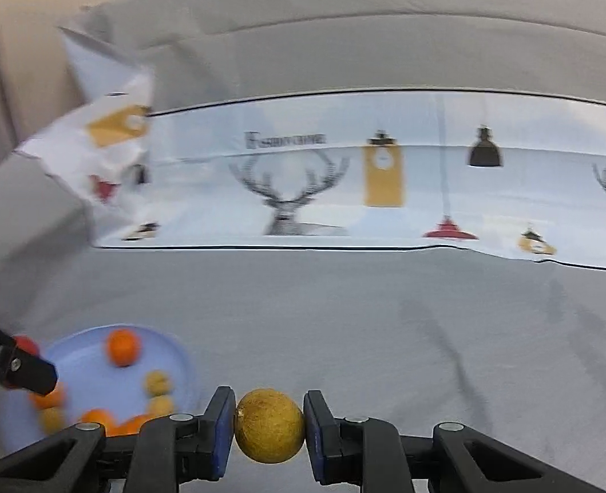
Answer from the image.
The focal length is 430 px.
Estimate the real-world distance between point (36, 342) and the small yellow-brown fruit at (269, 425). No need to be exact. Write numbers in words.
forty-five centimetres
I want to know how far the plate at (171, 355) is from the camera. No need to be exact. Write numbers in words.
forty centimetres
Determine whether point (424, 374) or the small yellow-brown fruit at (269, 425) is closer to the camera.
the small yellow-brown fruit at (269, 425)
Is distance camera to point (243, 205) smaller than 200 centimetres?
yes
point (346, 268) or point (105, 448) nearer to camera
point (105, 448)
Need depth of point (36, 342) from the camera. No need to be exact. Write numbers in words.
forty-four centimetres
